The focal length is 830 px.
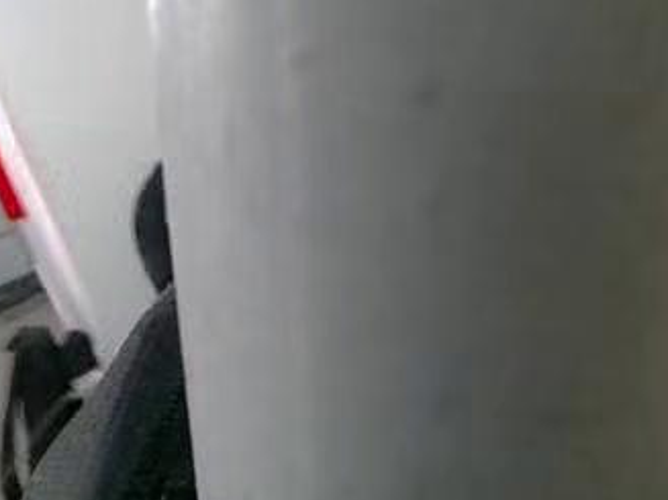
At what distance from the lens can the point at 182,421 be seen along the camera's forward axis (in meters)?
0.067

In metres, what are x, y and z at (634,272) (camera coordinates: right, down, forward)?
(0.019, 0.001, 0.053)

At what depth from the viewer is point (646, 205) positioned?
0.052 metres

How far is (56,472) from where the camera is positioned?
0.217 ft

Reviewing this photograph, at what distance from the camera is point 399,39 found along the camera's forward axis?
0.160ft

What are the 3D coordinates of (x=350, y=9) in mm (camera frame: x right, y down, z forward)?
(1, -15, 49)

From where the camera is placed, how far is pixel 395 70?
0.050 metres

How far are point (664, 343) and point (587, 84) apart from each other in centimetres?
1.8

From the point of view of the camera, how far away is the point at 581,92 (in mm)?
49

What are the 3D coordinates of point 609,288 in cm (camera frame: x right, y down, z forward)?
(1.8, 0.2, 5.3)

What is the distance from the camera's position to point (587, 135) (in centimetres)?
5.0

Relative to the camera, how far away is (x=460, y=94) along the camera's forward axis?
1.95 inches

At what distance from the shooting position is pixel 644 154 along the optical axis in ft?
0.166
